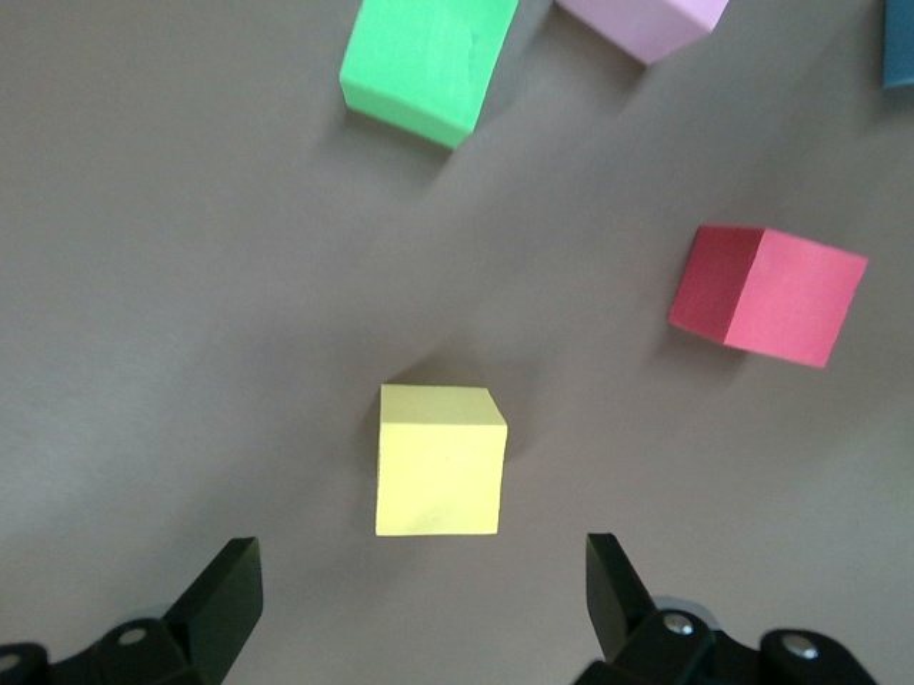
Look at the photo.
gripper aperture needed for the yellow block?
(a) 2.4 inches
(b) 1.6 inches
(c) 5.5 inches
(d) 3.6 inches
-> a
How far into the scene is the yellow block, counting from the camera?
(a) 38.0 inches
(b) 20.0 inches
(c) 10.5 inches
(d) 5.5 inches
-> c
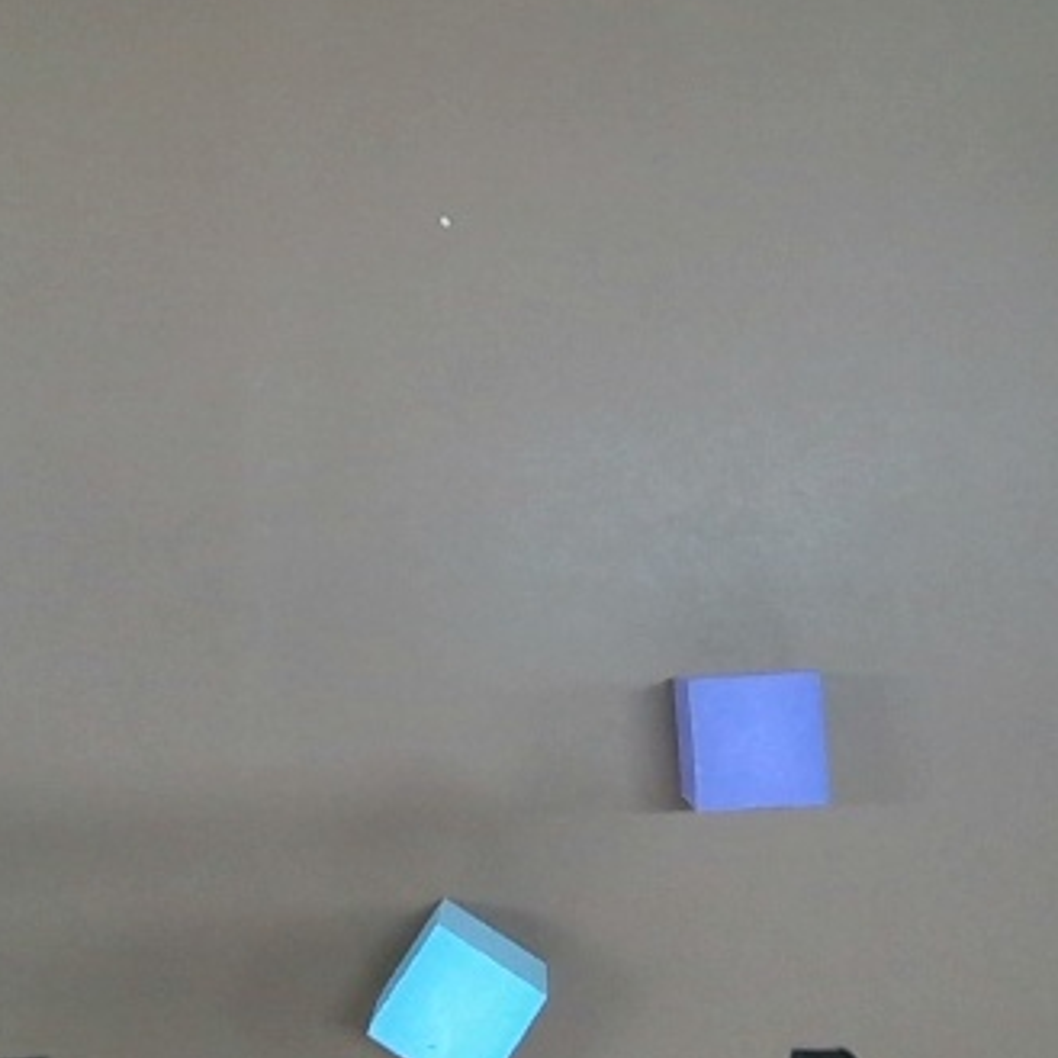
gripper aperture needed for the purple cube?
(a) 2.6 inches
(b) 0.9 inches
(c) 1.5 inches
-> a
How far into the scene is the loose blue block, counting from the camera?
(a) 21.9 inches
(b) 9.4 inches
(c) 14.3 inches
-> a
